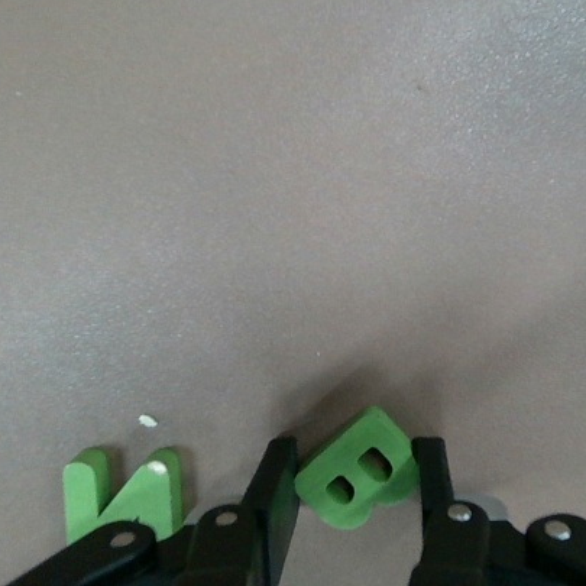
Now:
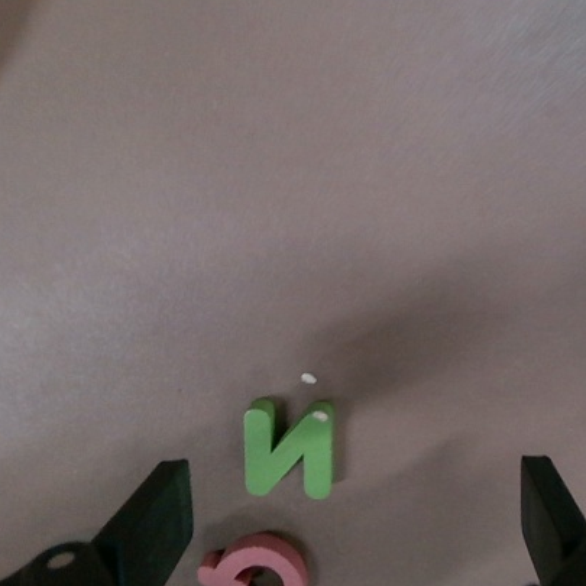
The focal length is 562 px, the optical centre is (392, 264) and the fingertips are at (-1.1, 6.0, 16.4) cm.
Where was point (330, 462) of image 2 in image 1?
[171, 523]
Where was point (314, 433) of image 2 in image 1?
[151, 490]
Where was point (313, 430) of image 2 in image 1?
[149, 486]
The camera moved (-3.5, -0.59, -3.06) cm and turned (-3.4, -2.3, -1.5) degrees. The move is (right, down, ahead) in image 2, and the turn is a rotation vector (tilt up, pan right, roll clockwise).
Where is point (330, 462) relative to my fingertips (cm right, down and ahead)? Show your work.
In image 1: (171, 523)
Lens distortion: small
Without the rotation = (171, 523) rotated by (3.4, 2.3, 1.5) degrees = (196, 475)
Shift in x = 196 - 330 = -134 px
Pixels from centre = 196 - 392 = -196 px
Depth = (focal length * move right - pixels from centre * move ahead) / shift = (562 * (-3.5) - (-196) * (-3.06)) / (-134) = (-1967 - 599.76) / (-134) = -2566.76 / (-134) = 19.2 cm
Right of the camera = (x - centre x) * depth / focal length = (330 - 392) * 19.2 / 562 = -2.1 cm
Down from the camera = (y - centre y) * depth / focal length = (462 - 264) * 19.2 / 562 = 6.8 cm
From the fingertips = (right, down, depth) - fingertips = (-2.1, 6.8, 19.2) - (-1.1, 6.0, 16.4) = (-1.0, 0.8, 2.8) cm
Between the fingers? no
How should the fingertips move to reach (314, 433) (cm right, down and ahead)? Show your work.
In image 1: (151, 490)
Lens distortion: small
Without the rotation = (151, 490) rotated by (3.4, 2.3, 1.5) degrees = (177, 443)
Shift in x = 177 - 314 = -137 px
Pixels from centre = 177 - 392 = -215 px
Depth = (focal length * move right - pixels from centre * move ahead) / shift = (562 * (-3.5) - (-215) * (-3.06)) / (-137) = (-1967 - 657.9) / (-137) = -2624.9 / (-137) = 19.2 cm
Right of the camera = (x - centre x) * depth / focal length = (314 - 392) * 19.2 / 562 = -2.7 cm
Down from the camera = (y - centre y) * depth / focal length = (433 - 264) * 19.2 / 562 = 5.8 cm
From the fingertips = (right, down, depth) - fingertips = (-2.7, 5.8, 19.2) - (-1.1, 6.0, 16.4) = (-1.6, -0.2, 2.8) cm
Between the fingers? no
